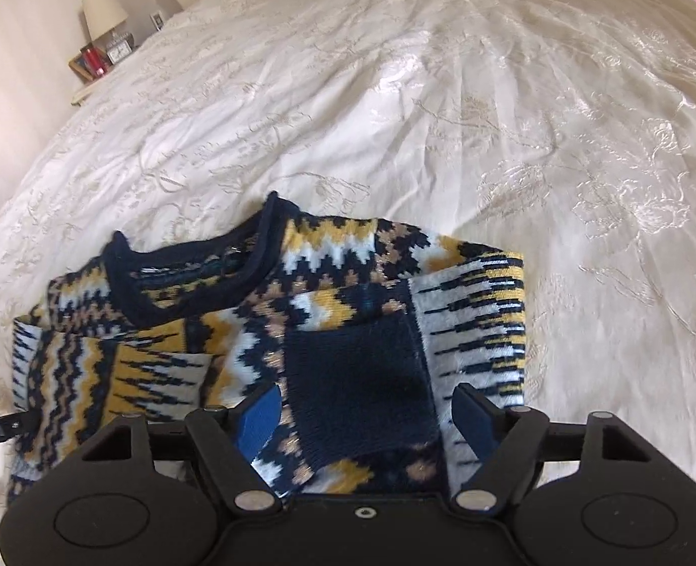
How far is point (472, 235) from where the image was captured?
0.693 feet

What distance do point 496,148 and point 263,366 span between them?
21.6 centimetres

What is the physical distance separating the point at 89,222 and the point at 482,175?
1.282 feet

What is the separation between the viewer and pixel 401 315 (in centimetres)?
19.1

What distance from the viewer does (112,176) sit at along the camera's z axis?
386 mm

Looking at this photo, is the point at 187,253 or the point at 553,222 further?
the point at 187,253

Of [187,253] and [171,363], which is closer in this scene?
[171,363]

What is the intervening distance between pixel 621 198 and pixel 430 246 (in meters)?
0.135

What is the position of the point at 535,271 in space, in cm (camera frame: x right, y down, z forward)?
(10.2, -0.7, 18.7)

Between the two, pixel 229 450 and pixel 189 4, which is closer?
pixel 229 450

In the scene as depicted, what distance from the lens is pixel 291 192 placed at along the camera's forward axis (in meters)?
0.269

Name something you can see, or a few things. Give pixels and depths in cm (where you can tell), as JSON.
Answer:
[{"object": "lamp", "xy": [103, 9]}, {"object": "sweater", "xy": [273, 326], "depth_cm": 20.0}]

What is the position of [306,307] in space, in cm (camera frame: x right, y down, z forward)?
(-2.3, 1.3, 20.6)

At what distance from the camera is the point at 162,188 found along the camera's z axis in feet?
1.080

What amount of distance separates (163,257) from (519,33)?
50.1 cm

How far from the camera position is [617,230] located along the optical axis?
181 millimetres

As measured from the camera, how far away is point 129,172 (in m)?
0.373

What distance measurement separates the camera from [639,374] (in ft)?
0.458
